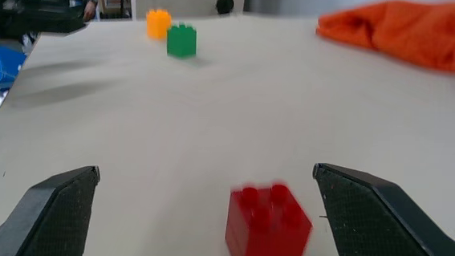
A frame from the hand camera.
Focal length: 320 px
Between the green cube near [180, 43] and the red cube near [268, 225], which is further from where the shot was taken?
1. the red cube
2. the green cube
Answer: 2.
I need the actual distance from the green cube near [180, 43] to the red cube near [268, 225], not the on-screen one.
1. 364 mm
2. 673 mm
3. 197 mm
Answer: 1.
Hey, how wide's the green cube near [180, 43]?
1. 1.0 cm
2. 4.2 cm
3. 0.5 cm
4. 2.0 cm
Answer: 2.
